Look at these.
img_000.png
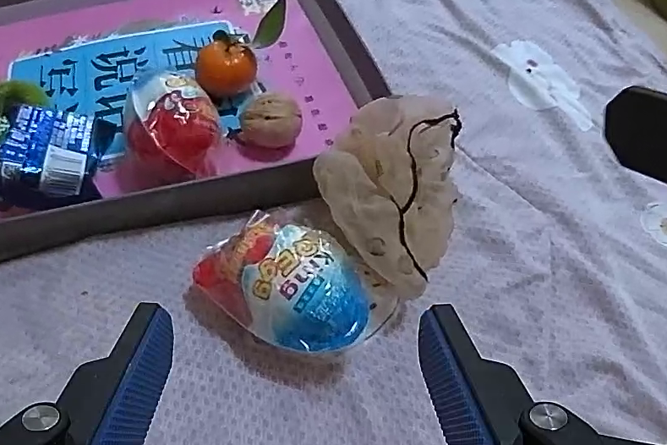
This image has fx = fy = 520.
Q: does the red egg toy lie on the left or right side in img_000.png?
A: Left
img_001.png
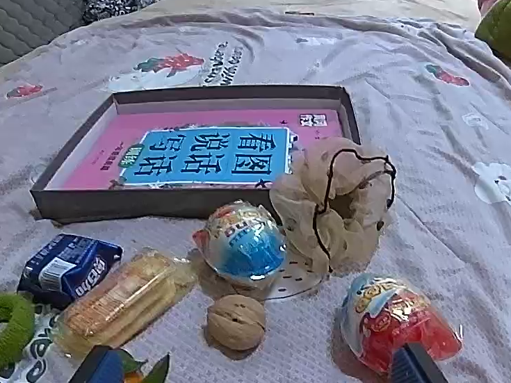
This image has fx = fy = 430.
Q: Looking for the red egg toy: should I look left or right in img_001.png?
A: Right
